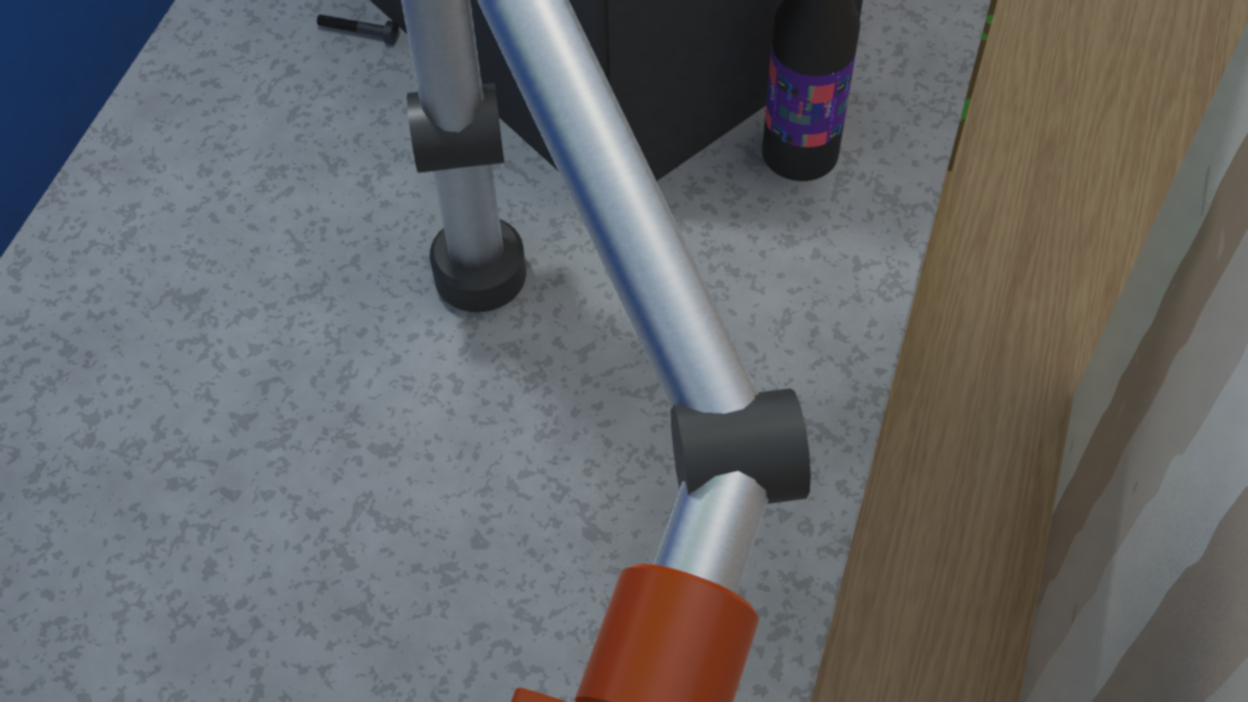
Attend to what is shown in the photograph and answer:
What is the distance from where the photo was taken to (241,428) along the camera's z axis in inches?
39.90

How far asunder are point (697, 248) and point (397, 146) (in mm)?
254

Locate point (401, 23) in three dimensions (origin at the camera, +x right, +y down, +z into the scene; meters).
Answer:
(-0.184, -0.270, 1.213)

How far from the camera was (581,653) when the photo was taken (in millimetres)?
921

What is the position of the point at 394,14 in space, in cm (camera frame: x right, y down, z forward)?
(-19.0, -27.8, 121.3)

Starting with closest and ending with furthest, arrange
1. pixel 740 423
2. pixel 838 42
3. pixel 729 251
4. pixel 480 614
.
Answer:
pixel 740 423
pixel 480 614
pixel 838 42
pixel 729 251

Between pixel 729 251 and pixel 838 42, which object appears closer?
pixel 838 42

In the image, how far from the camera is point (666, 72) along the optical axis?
3.398ft

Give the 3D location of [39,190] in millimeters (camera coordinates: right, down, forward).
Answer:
(-540, -148, 1355)

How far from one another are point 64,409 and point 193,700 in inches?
9.62

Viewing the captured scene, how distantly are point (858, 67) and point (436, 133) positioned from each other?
0.421 m

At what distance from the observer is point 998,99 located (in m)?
2.140

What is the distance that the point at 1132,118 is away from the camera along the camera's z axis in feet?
6.945

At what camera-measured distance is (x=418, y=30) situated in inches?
33.70

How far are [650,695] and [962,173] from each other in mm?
1584

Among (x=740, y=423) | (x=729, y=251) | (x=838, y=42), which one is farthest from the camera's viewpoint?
(x=729, y=251)

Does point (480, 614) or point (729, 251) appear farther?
point (729, 251)

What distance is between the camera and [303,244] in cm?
110.0

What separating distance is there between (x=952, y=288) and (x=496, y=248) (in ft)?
3.497

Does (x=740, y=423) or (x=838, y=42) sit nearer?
(x=740, y=423)

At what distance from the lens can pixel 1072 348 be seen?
6.248 ft

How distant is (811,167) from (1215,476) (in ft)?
1.189

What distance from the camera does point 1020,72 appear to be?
2.168 metres
